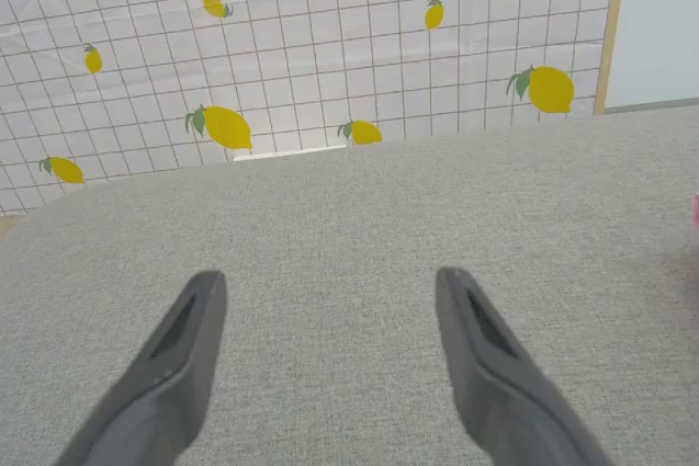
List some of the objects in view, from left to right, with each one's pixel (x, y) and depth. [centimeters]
- lemon print panel: [66, 170]; 107.3 cm
- lemon print panel: [225, 126]; 101.3 cm
- lemon print panel: [360, 133]; 100.5 cm
- lemon print panel: [551, 90]; 95.9 cm

